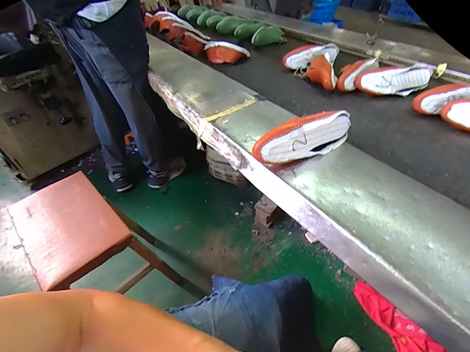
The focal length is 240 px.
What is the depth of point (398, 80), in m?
0.819
